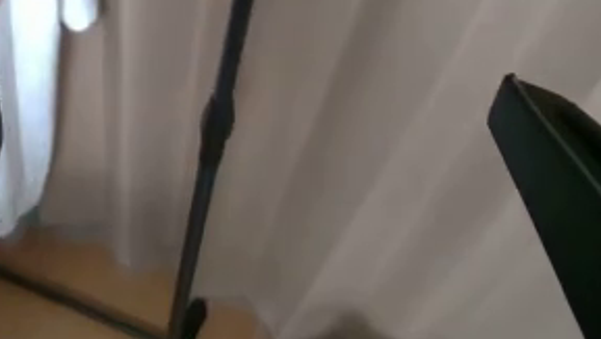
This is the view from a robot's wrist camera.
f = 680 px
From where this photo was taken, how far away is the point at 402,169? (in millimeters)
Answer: 953 millimeters
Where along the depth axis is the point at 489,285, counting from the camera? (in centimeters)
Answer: 110.5 centimeters
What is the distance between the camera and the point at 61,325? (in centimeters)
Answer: 129.3 centimeters
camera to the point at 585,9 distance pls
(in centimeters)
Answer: 70.0 centimeters
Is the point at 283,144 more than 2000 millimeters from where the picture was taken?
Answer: no
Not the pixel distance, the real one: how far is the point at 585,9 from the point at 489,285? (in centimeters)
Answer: 52.8 centimeters
